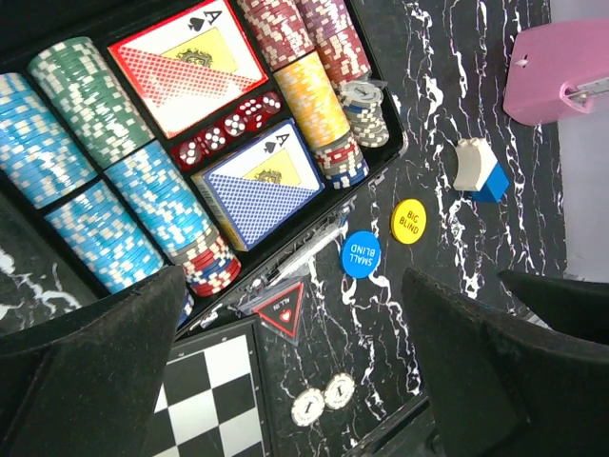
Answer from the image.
To get my fingers lined up with the yellow big-blind button at pixel x=409, y=219, which way and how far do I move sideways? In centimetres, please.
=> Right 13 cm.
How far left/right must the TCP travel to sit in line with the chessboard at pixel x=210, y=411? In centimetres, please.
=> Left 7 cm.
Along the approach direction, how far must the gripper still advance to reach the yellow big-blind button at pixel x=409, y=219? In centimetres, please.
=> 20 cm.
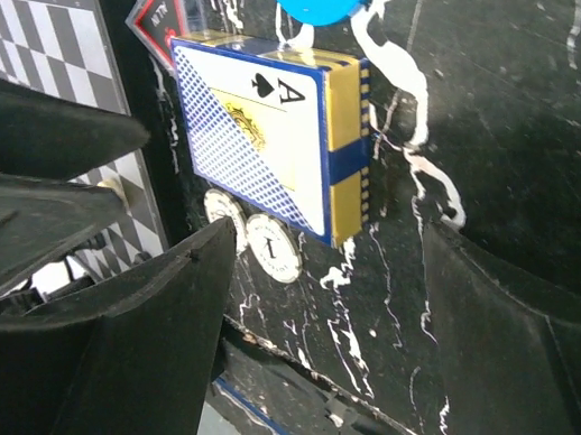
To get my fingers lined up with the chessboard at pixel x=43, y=28, which way and how far do I move sideways? In centimetres, please.
=> Left 19 cm.
Along the approach direction, how far must the gripper still advance to reach the chessboard at pixel x=43, y=28? In centimetres, please.
=> 18 cm.
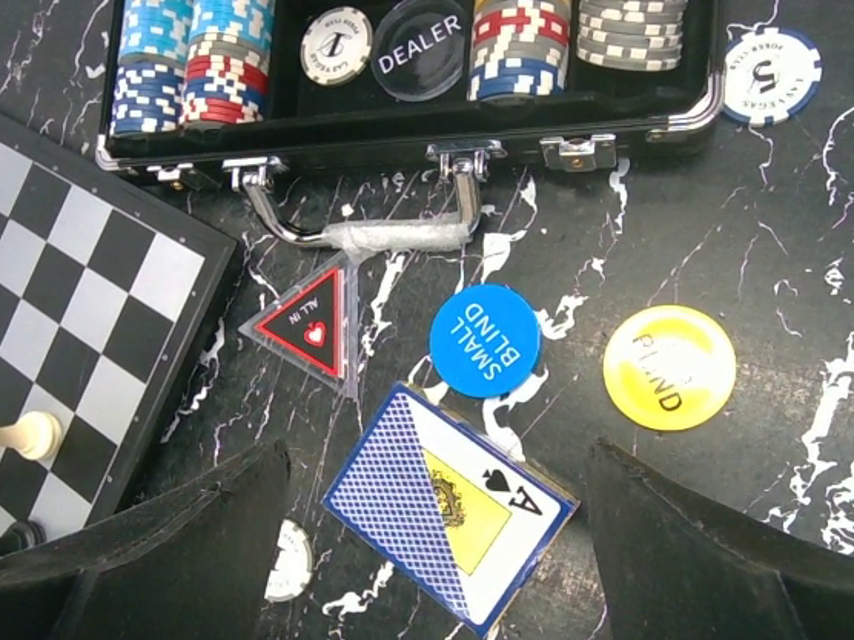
To get my fingers lined up with the chessboard at pixel x=86, y=284, which way and how far do I move sideways? In centimetres, please.
=> Left 19 cm.
Along the approach direction, how far must the gripper still advance to reach the chessboard at pixel x=86, y=284? In centimetres, please.
=> 16 cm.
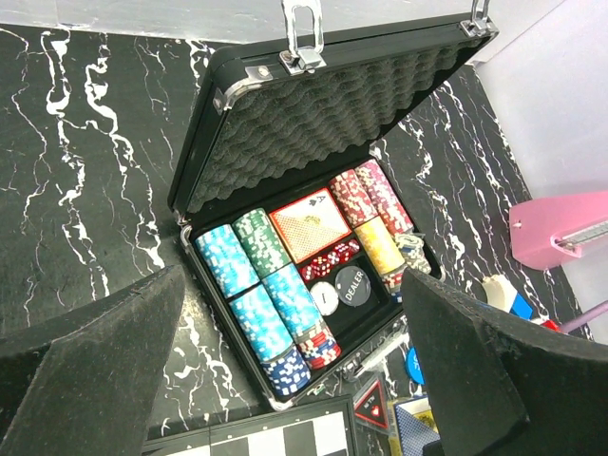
To get my fingers lined up with the chessboard at pixel x=324, y=423, which way and how far do I move sideways? In centimetres, please.
=> Right 3 cm.
